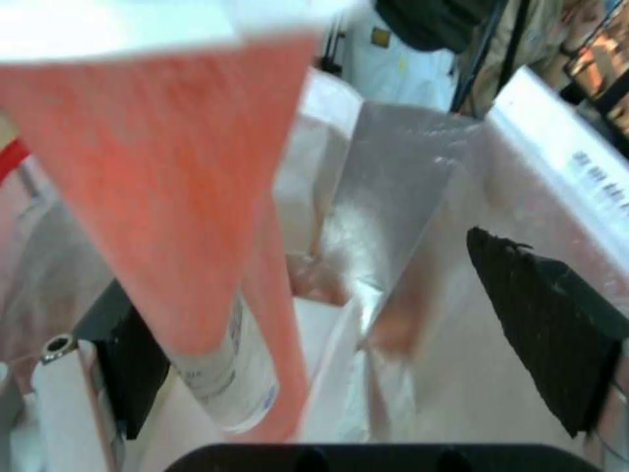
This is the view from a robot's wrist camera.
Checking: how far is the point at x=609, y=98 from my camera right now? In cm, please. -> 107.9 centimeters
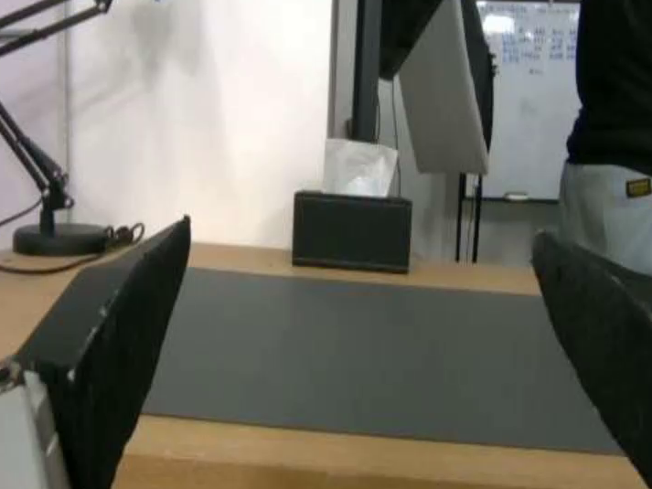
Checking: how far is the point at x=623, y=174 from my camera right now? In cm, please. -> 114.3 centimeters
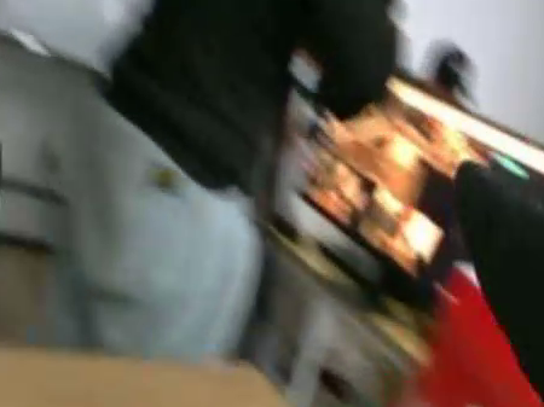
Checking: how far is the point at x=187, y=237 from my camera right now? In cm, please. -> 105.5 centimeters
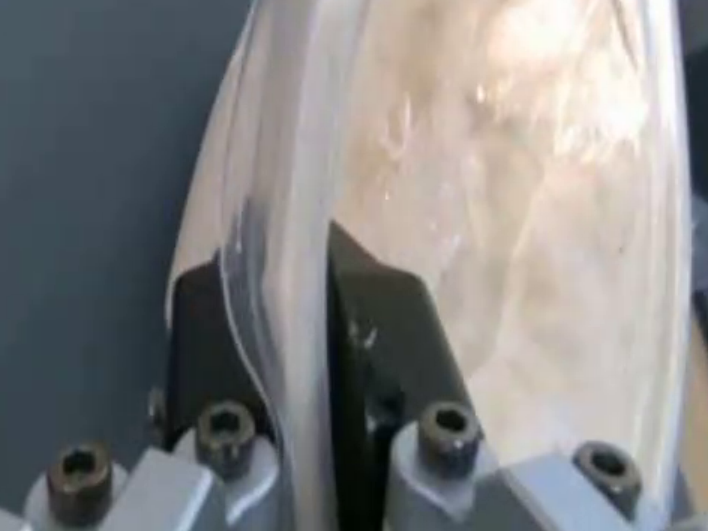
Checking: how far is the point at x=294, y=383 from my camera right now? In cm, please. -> 10.9 centimeters
